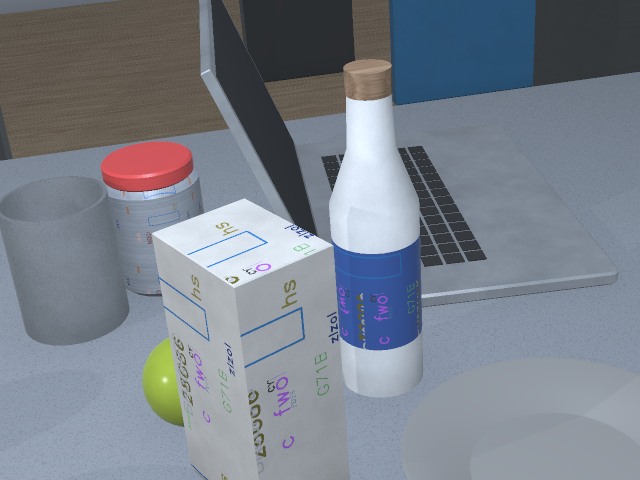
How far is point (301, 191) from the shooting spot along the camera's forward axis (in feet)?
2.941

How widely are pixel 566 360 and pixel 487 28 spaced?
2623 mm

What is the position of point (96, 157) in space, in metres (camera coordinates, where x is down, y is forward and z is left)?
(-0.096, 1.116, 0.261)

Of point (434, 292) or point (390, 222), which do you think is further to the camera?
point (434, 292)

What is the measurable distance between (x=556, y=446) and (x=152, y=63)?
3.431 m

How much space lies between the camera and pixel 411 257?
0.632 metres

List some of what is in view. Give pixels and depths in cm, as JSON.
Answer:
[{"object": "bottle", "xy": [376, 243], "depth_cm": 61.6}, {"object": "laptop", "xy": [452, 172], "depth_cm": 97.8}]

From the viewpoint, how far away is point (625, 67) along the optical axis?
7.917ft

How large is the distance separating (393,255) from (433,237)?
23.9cm

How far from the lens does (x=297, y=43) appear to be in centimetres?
347.1

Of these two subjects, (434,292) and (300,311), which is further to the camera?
(434,292)

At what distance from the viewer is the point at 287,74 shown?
3515 mm

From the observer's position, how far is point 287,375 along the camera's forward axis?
52.4 centimetres

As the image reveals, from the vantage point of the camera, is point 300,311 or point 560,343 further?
point 560,343

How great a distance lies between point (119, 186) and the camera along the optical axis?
774 millimetres

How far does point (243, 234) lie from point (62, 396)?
0.254m

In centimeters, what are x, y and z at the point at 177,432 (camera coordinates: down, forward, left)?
(13.2, 65.4, 9.7)

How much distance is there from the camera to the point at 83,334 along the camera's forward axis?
2.494 ft
